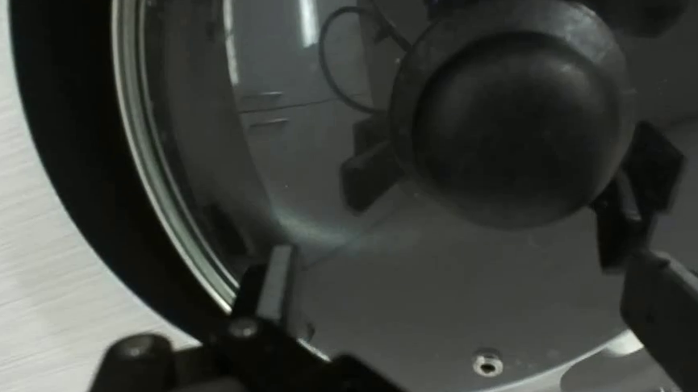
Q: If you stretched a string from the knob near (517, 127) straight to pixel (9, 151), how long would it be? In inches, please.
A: about 10.0 inches
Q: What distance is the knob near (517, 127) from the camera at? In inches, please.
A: about 5.0 inches
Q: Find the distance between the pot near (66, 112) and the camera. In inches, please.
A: about 7.3 inches
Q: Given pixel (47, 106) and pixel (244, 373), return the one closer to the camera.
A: pixel (244, 373)
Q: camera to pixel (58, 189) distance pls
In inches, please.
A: about 7.4 inches
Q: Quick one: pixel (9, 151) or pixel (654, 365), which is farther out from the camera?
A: pixel (9, 151)
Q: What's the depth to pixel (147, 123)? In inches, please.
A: about 8.1 inches
